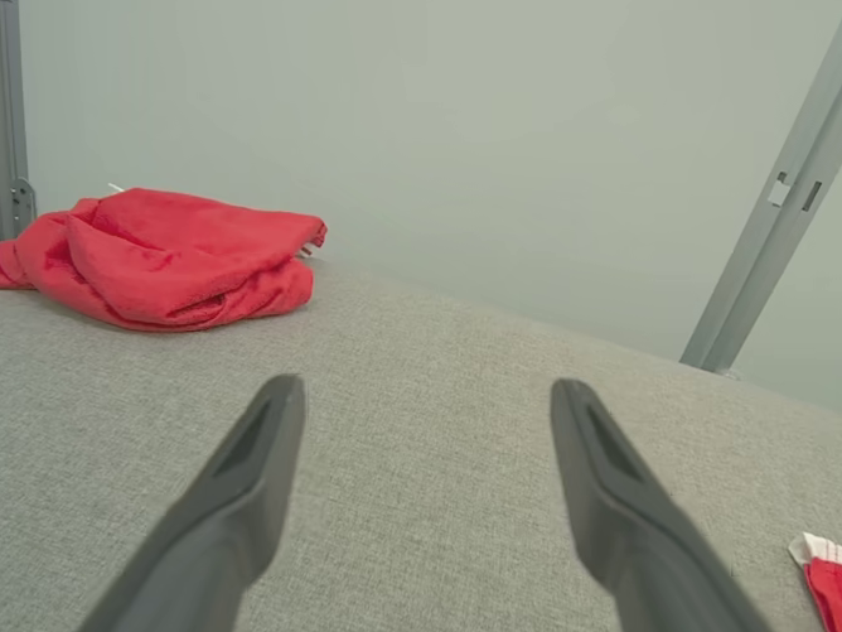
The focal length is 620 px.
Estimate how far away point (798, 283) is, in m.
0.755
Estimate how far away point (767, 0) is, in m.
0.626
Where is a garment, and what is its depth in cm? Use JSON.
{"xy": [159, 260], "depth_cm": 37.8}
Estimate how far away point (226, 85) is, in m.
0.773
